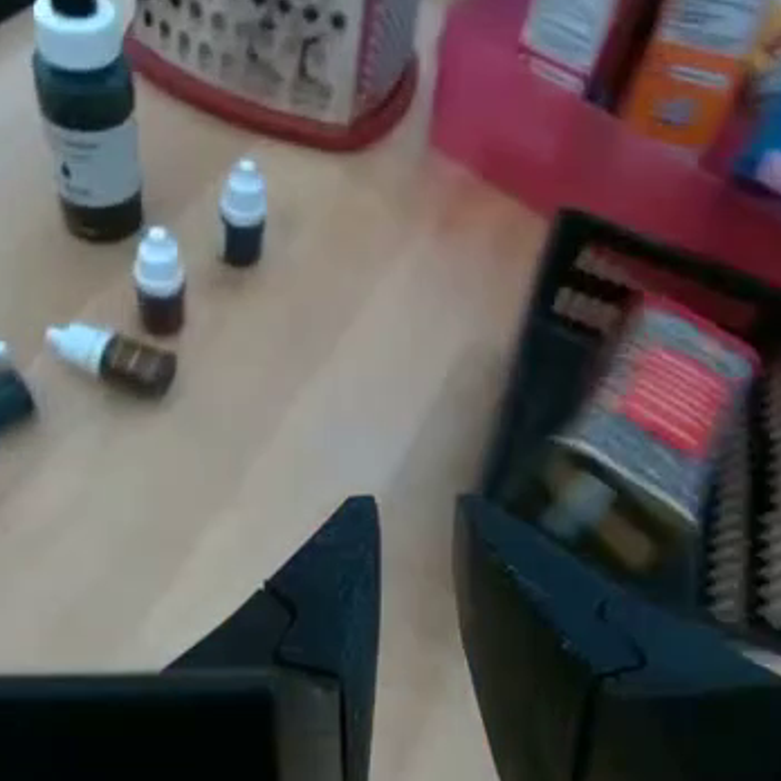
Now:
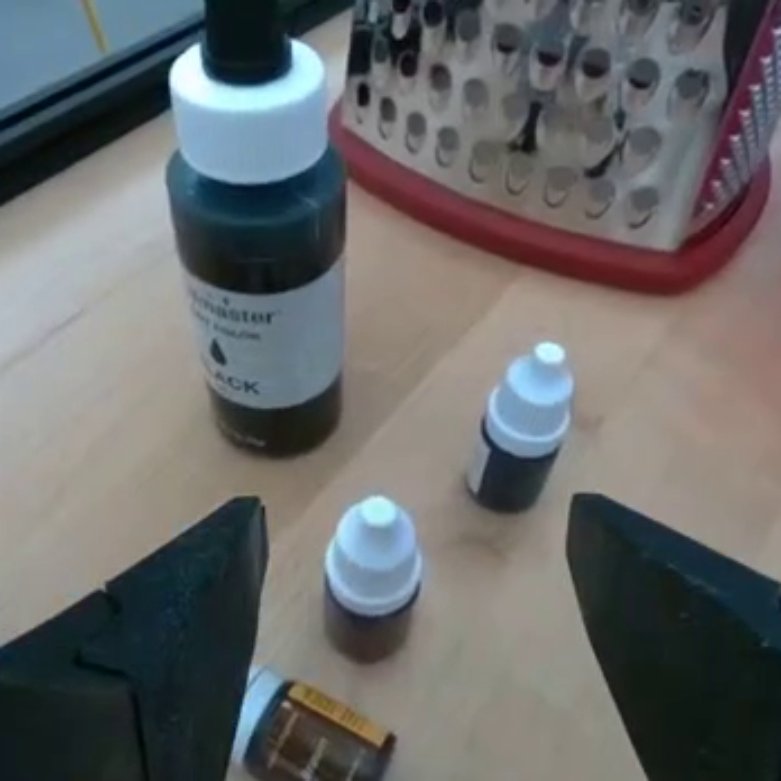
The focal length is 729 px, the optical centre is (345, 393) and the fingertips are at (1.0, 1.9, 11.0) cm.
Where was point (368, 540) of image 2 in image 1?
[152, 251]
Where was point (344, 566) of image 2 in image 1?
[143, 267]
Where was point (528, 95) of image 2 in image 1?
[249, 24]
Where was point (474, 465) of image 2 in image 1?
[220, 241]
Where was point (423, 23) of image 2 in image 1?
out of view
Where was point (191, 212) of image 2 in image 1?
[50, 84]
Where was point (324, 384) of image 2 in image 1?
[130, 193]
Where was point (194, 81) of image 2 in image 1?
[47, 14]
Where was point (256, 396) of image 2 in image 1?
[90, 198]
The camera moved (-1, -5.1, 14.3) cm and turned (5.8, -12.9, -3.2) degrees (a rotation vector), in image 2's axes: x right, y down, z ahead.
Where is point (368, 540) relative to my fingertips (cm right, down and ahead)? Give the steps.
Same point in image 1: (152, 251)
Lens distortion: small
With the camera's turn undone = (152, 251) rotated by (-5.8, 12.9, 3.2) degrees = (328, 324)
Parallax in y = 324 - 540 = -216 px
Pixels from centre = 324 - 393 = -69 px
Depth = (focal length * move down - pixels from centre * move ahead) / parallax = (729 * (-5.1) - (-69) * 14.3) / (-216) = (-3717.9 - (-986.7)) / (-216) = -2731.2 / (-216) = 12.6 cm
Right of the camera = (x - centre x) * depth / focal length = (368 - 345) * 12.6 / 729 = 0.4 cm
Down from the camera = (y - centre y) * depth / focal length = (540 - 393) * 12.6 / 729 = 2.5 cm
Offset = (right, down, depth) - fingertips = (0.4, 2.5, 12.6) - (1.0, 1.9, 11.0) = (-0.6, 0.6, 1.6) cm
Between the fingers? maybe
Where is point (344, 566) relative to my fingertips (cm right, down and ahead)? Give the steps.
Same point in image 1: (143, 267)
Lens distortion: small
With the camera's turn undone = (143, 267) rotated by (-5.8, 12.9, 3.2) degrees = (318, 339)
Parallax in y = 339 - 566 = -227 px
Pixels from centre = 339 - 393 = -54 px
Depth = (focal length * move down - pixels from centre * move ahead) / parallax = (729 * (-5.1) - (-54) * 14.3) / (-227) = (-3717.9 - (-772.2)) / (-227) = -2945.7 / (-227) = 13.0 cm
Right of the camera = (x - centre x) * depth / focal length = (344 - 345) * 13.0 / 729 = 0.0 cm
Down from the camera = (y - centre y) * depth / focal length = (566 - 393) * 13.0 / 729 = 3.1 cm
Offset = (right, down, depth) - fingertips = (0.0, 3.1, 13.0) - (1.0, 1.9, 11.0) = (-1.0, 1.2, 2.0) cm
Between the fingers? no
